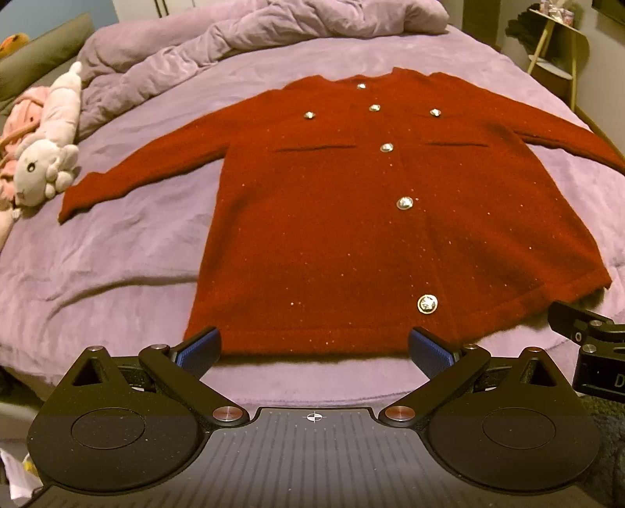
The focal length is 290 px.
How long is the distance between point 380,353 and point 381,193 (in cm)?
17.0

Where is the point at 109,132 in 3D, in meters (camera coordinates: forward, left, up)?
(0.633, 0.580, 0.359)

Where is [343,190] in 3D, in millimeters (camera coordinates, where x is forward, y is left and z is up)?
(325, -34, 76)

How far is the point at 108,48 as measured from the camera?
80.7cm

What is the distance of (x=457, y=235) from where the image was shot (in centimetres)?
27.5

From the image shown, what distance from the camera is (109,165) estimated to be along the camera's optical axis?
0.51m

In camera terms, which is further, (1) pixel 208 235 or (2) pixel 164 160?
(2) pixel 164 160

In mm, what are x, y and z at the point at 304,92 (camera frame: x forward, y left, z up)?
(506, 16, 321)

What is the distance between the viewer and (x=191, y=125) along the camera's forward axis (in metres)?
0.51

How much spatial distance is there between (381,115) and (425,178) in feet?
0.53

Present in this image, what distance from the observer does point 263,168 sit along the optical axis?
1.168 ft

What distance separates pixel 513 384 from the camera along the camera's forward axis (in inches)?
2.49

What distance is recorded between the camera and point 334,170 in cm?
34.6

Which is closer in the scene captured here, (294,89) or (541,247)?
(541,247)

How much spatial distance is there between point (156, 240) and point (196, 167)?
15.0 centimetres

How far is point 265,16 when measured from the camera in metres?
0.76

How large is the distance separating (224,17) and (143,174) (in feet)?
3.00

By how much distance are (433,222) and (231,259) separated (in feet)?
0.70

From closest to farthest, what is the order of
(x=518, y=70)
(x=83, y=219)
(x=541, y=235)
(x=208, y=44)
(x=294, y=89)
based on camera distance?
(x=541, y=235), (x=83, y=219), (x=294, y=89), (x=518, y=70), (x=208, y=44)

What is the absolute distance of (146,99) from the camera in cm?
71.3

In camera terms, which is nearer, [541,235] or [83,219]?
[541,235]

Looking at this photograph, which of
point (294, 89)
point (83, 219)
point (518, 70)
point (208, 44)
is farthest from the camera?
point (208, 44)

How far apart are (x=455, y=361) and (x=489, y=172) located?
331 millimetres
